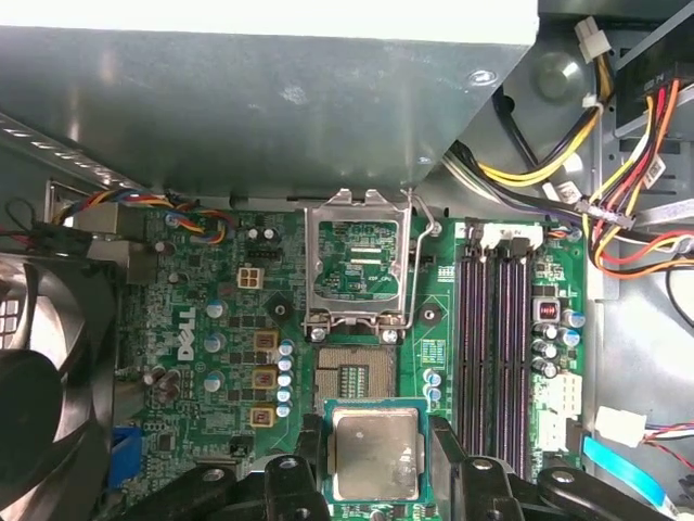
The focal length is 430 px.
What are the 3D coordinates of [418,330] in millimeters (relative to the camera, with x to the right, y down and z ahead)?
(36, 32, 216)

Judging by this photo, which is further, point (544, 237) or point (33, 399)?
point (544, 237)

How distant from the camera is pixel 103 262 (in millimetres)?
151

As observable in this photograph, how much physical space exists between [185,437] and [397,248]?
139 millimetres

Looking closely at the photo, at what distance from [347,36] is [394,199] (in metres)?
0.130

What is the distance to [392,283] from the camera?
0.216 metres

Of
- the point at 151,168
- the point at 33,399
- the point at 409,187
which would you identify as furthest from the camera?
the point at 409,187

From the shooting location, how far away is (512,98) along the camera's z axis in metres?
0.232

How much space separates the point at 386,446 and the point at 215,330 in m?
0.106

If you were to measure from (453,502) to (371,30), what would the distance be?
111 millimetres

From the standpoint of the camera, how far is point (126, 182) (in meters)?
0.199

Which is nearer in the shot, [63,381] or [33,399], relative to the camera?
[33,399]

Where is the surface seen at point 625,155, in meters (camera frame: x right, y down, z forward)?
(0.148, -0.059, 0.226)

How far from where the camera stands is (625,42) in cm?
22.8

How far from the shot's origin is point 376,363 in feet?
0.698

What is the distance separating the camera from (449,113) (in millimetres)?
110

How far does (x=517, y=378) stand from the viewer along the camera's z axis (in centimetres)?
21.0

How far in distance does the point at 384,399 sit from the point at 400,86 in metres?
0.107

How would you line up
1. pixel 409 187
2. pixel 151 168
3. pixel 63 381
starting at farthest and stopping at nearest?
pixel 409 187, pixel 151 168, pixel 63 381

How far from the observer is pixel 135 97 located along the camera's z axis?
0.344 feet

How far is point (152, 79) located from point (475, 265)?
164 millimetres

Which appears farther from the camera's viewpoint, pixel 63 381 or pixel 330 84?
pixel 63 381

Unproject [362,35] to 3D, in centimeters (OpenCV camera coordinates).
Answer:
(0.3, -4.2, 7.7)
